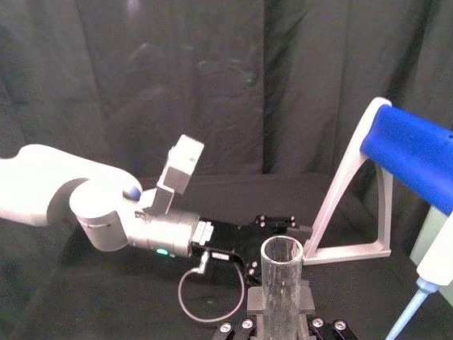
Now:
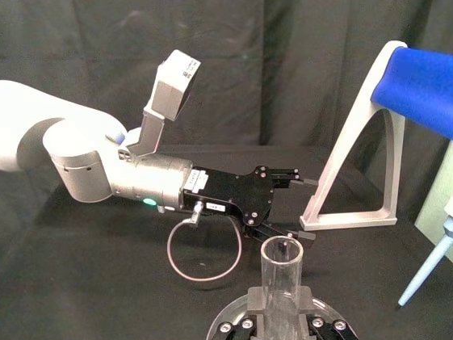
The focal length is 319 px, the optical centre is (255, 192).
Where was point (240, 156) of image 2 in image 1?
[244, 186]
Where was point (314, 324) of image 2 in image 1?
on the gripper
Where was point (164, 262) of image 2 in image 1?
[175, 301]
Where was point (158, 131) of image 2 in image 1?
[169, 198]
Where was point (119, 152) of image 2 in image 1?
[135, 212]
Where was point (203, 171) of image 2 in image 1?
[209, 223]
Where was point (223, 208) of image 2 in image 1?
[227, 257]
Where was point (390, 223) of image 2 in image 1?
[384, 255]
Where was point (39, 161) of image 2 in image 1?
[65, 215]
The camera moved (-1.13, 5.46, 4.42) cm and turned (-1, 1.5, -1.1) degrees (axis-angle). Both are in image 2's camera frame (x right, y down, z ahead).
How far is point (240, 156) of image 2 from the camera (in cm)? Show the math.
Match in image 1: (244, 186)
Lens distortion: small
Without the rotation = (244, 186) rotated by (1, -1.5, 1.1) degrees = (236, 180)
Parallax in y = 180 - 156 = 24 px
Pixels from centre = 180 - 192 = -12 px
Depth = (focal length * move down - pixels from centre * move ahead) / parallax = (319 * 5.46 - (-12) * 4.42) / 24 = (1741.74 - (-53.04)) / 24 = 1794.78 / 24 = 74.8 cm
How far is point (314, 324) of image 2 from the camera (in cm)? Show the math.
Match in image 1: it moves with the camera, so can't triangulate
Depth by eye: about 13.8 cm
